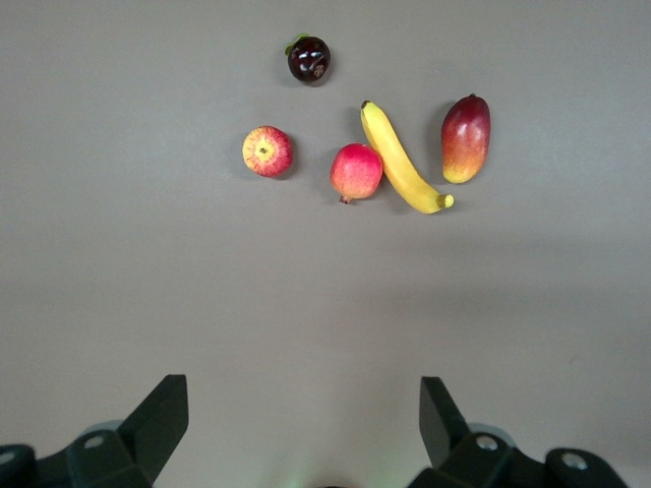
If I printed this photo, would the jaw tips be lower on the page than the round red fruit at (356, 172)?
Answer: Yes.
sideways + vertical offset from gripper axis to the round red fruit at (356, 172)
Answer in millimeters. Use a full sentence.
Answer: To line the gripper up with the round red fruit at (356, 172) in its own frame, it should move 48 mm right and 133 mm up.
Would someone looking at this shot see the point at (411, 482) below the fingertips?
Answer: Yes.
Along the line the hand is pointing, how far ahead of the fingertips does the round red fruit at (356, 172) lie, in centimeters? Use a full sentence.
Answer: To be level with the round red fruit at (356, 172), the gripper must still advance 39.2 cm.
